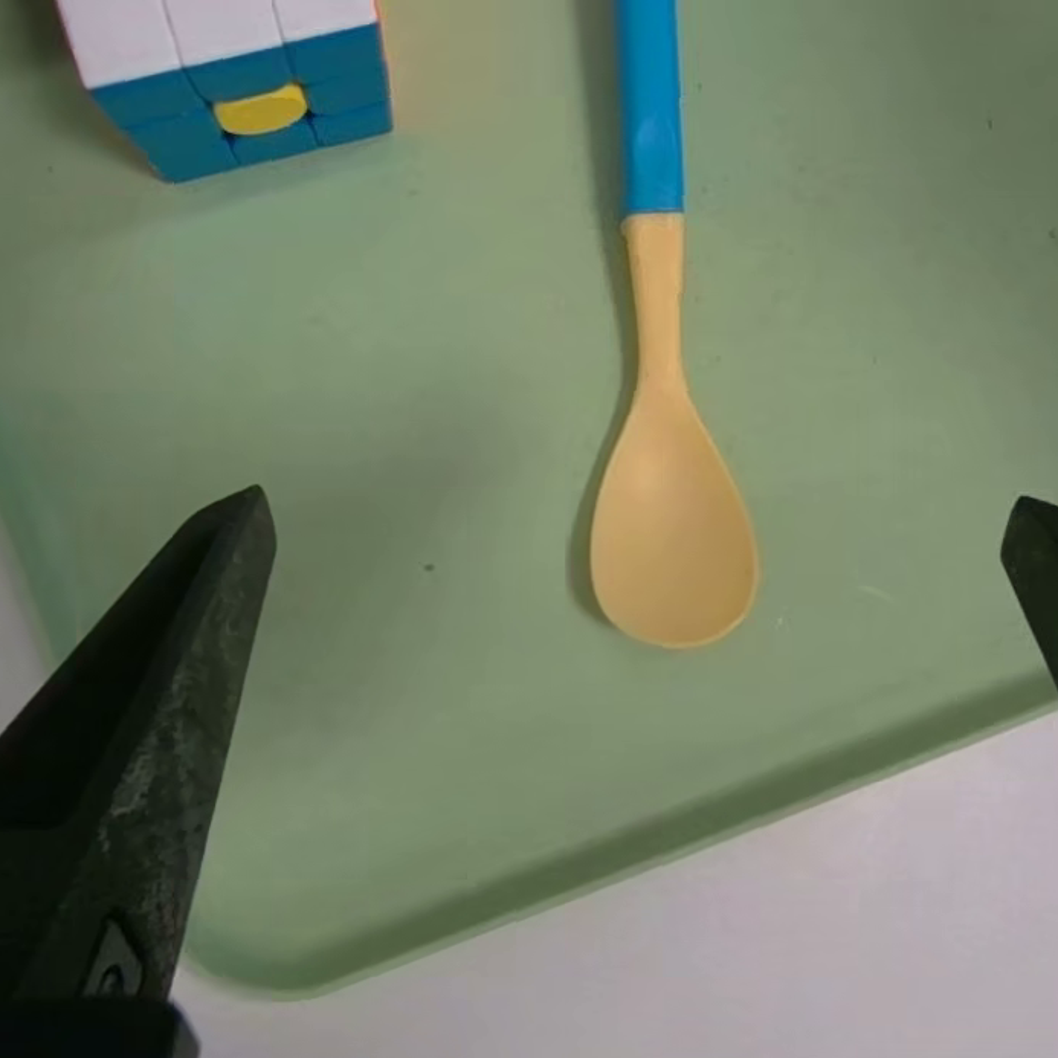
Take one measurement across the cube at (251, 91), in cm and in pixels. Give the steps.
Actual size ≈ 6.0 cm
Endpoints: (90, 91), (388, 91)
Size in the image = 388 − 90 = 298 px
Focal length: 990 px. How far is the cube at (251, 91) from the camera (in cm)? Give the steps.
Depth = focal length × actual size / size in the image = 990 × 6.0 / 298 = 19.9 cm
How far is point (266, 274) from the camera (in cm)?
23.4
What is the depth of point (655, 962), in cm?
25.1
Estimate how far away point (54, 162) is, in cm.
22.7
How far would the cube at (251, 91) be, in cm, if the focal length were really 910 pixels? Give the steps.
Depth = focal length × actual size / size in the image = 910 × 6.0 / 298 = 18.3 cm
